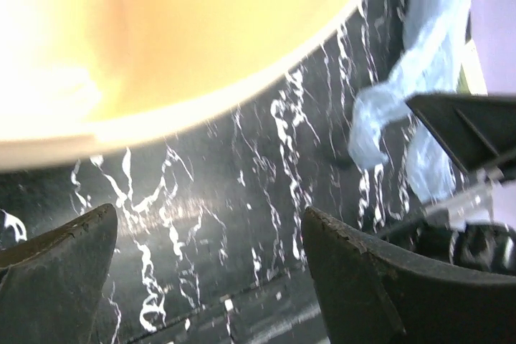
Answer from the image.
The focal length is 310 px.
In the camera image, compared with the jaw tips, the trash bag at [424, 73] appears higher.
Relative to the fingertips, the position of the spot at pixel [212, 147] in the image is higher.
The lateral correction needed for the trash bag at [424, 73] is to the right.
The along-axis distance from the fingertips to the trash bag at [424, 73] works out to 30.8 cm.
